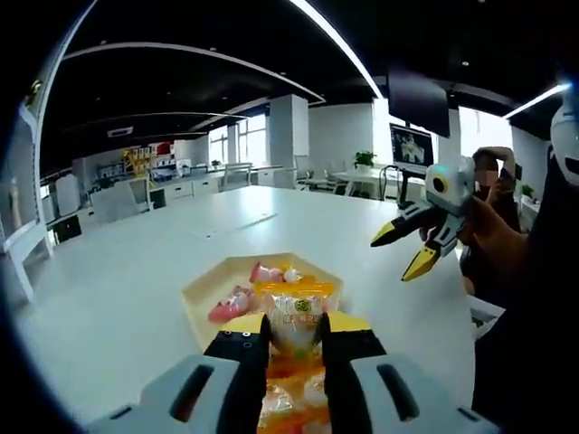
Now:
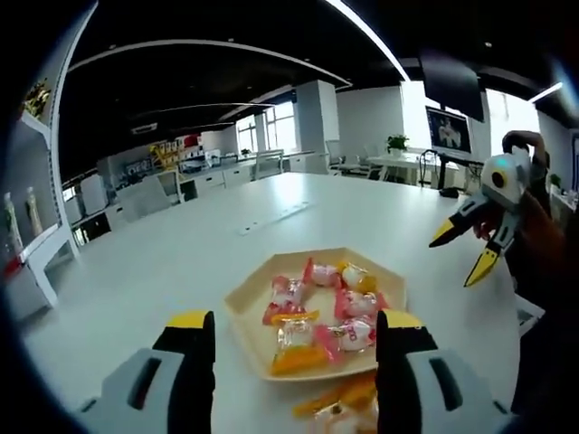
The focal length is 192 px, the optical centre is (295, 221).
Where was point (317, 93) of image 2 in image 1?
[290, 107]
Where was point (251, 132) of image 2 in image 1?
[223, 143]
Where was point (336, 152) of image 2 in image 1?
[303, 167]
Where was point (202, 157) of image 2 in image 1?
[173, 166]
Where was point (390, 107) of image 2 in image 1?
[361, 123]
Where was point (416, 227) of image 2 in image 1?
[367, 236]
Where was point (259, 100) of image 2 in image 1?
[233, 112]
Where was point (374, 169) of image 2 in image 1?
[340, 184]
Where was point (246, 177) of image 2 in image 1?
[214, 189]
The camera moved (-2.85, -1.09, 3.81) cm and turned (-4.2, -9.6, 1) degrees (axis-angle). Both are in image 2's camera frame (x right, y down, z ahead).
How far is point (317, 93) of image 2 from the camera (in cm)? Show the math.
Match in image 1: (290, 107)
Lens distortion: too large to triangulate
Estimated depth ~ 357.0 cm
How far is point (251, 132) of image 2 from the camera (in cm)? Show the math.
Match in image 1: (223, 143)
Lens distortion: too large to triangulate
Estimated depth ~ 589.8 cm
